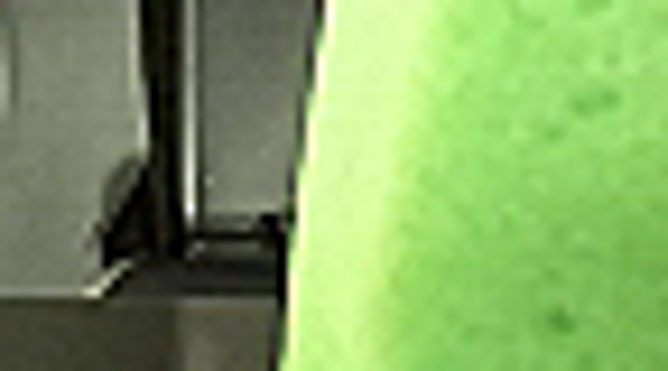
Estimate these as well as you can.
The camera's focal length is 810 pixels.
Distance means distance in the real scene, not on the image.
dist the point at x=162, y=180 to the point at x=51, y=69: 12 centimeters.
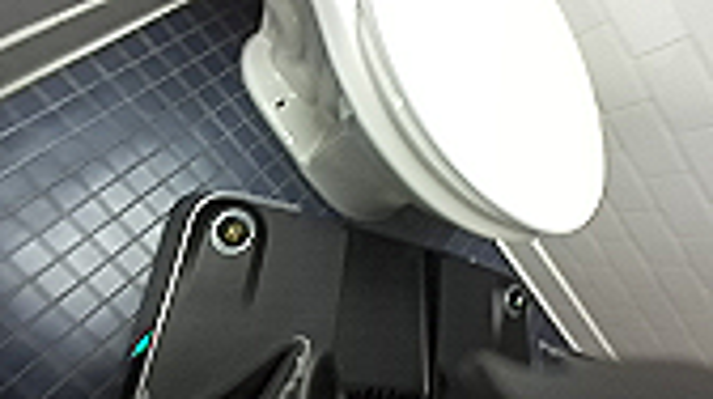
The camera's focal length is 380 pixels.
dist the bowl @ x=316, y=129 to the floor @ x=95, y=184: 45 centimeters.
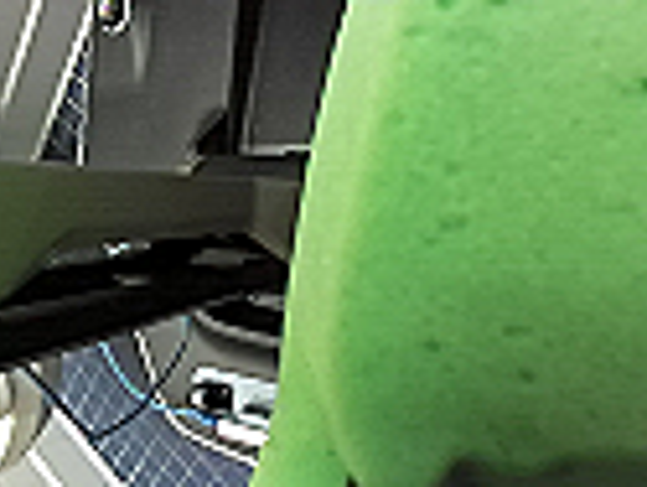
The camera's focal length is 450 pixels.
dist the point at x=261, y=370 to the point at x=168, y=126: 30 centimeters.
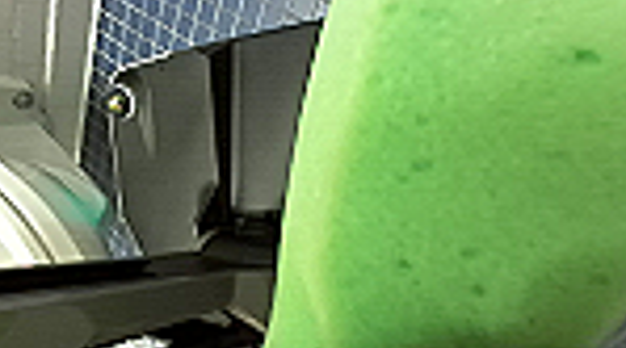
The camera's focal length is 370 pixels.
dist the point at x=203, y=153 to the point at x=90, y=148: 82 centimeters.
